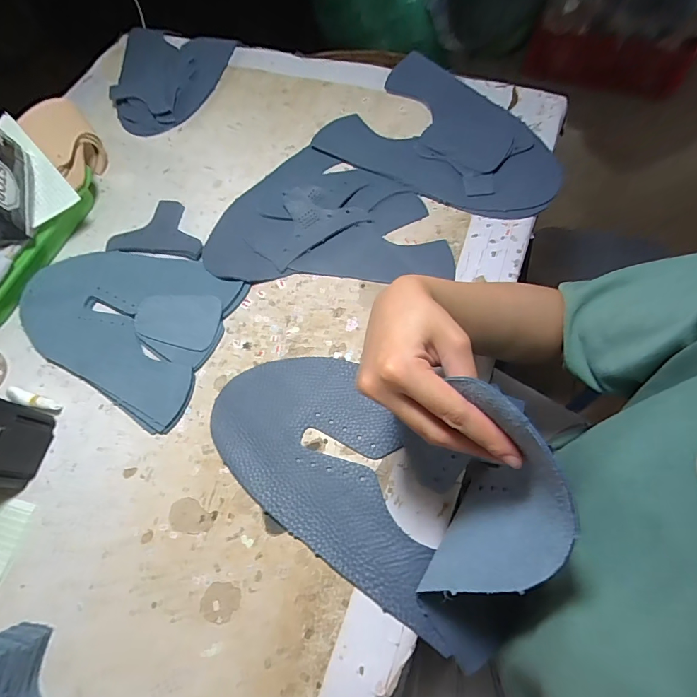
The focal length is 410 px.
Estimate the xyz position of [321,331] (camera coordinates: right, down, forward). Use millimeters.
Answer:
(-29, -19, 441)

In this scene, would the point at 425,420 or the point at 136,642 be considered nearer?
the point at 425,420

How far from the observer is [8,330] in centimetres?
48.0

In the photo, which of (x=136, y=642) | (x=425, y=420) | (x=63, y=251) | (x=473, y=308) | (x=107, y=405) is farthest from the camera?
(x=63, y=251)

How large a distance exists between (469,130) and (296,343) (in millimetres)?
336

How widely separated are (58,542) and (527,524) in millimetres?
409

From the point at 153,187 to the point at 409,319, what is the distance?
470mm

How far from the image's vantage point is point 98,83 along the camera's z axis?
2.138 ft

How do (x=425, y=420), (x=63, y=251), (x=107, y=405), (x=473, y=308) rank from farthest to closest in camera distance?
(x=63, y=251) → (x=107, y=405) → (x=473, y=308) → (x=425, y=420)

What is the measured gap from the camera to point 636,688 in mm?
189

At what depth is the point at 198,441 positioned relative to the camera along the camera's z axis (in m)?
0.406

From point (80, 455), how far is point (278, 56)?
0.605m

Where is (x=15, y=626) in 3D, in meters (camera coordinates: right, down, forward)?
(-0.284, 0.237, 0.349)

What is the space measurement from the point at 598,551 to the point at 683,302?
17.7 cm

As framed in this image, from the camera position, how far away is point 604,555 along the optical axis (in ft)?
0.787

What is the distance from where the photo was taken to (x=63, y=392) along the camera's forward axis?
443mm

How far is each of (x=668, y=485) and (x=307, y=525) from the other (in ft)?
0.873

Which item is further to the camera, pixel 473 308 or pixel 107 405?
pixel 107 405

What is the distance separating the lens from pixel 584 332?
35.6 cm

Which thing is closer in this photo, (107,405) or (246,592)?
(246,592)

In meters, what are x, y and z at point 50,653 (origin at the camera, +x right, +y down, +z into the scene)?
(-0.253, 0.259, 0.348)

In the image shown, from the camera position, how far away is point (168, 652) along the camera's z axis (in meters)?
0.340

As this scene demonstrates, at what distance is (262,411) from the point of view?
41.2 centimetres
